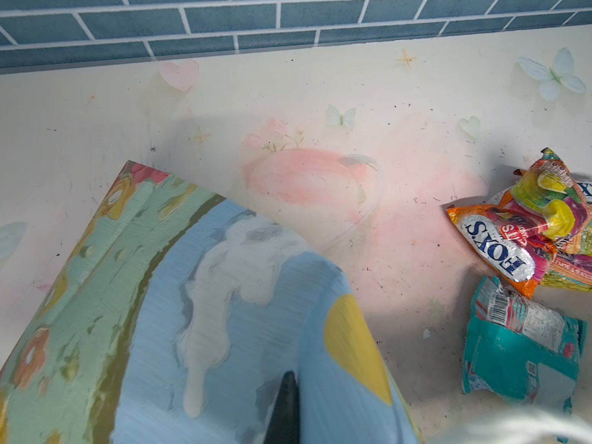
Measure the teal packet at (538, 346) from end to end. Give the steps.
Physical span ≈ 14.1 cm
Edges: (467, 333), (581, 355)
Span in pixels = √((581 − 467)² + (355 − 333)²) = 116 px
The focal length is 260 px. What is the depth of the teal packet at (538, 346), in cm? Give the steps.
Distance from the camera = focal length × physical span / span in pixels = 260 × 14.1 / 116 = 31.6 cm
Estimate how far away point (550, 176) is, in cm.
30.3
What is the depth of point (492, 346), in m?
0.286
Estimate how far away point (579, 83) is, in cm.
43.5
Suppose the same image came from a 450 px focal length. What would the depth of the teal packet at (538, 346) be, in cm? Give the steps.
Distance from the camera = focal length × physical span / span in pixels = 450 × 14.1 / 116 = 54.7 cm
